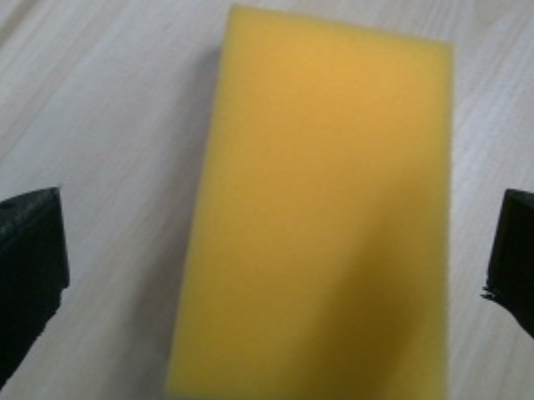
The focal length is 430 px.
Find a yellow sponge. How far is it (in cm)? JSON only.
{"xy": [311, 331], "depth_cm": 11.0}
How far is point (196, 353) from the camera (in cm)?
10.8
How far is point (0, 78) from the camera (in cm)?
14.8
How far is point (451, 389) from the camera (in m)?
0.141
